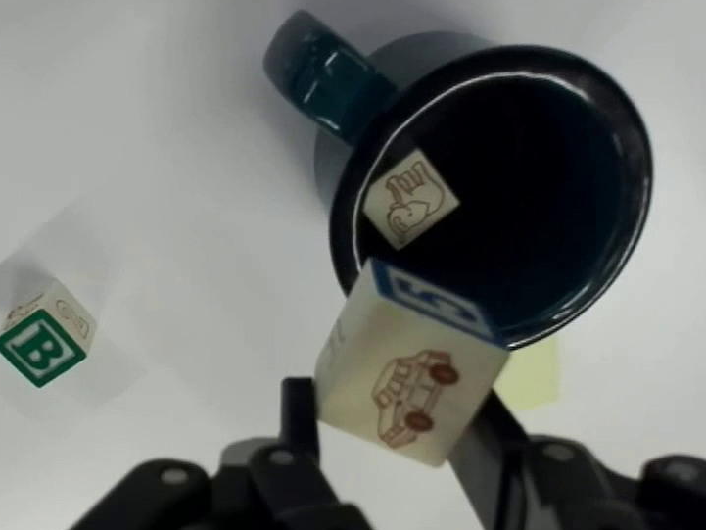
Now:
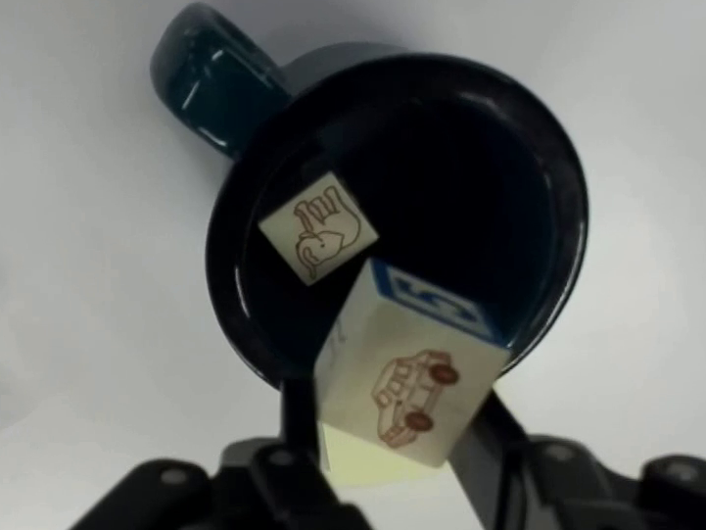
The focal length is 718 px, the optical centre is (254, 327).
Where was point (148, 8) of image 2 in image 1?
[246, 14]
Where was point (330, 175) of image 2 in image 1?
[417, 152]
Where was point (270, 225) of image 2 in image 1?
[368, 198]
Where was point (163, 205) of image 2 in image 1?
[258, 187]
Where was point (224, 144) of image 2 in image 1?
[339, 130]
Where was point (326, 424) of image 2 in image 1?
moved
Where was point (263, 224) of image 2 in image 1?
[366, 197]
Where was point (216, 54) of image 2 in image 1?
[333, 55]
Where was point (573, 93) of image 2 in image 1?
[623, 66]
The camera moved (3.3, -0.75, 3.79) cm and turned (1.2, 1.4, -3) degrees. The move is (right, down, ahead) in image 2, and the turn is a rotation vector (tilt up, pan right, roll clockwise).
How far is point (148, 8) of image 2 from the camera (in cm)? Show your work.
Same point in image 1: (246, 14)
Lens distortion: small
Corrected for the turn = (246, 14) rotated by (-1.2, -1.4, 3) degrees = (244, 31)
Shift in x = 244 - 148 = 96 px
Pixels from centre = 244 - 254 = -10 px
Depth = (focal length * move right - pixels from centre * move ahead) / shift = (718 * 3.3 - (-10) * 3.79) / 96 = (2369.4 - (-37.9)) / 96 = 2407.3 / 96 = 25.1 cm
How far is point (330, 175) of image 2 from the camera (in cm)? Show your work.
Same point in image 1: (417, 152)
Lens distortion: small
Corrected for the turn = (417, 152) rotated by (-1.2, -1.4, 3) degrees = (406, 177)
Shift in x = 406 - 330 = 76 px
Pixels from centre = 406 - 254 = 152 px
Depth = (focal length * move right - pixels from centre * move ahead) / shift = (718 * 3.3 - 152 * 3.79) / 76 = (2369.4 - 576.08) / 76 = 1793.32 / 76 = 23.6 cm
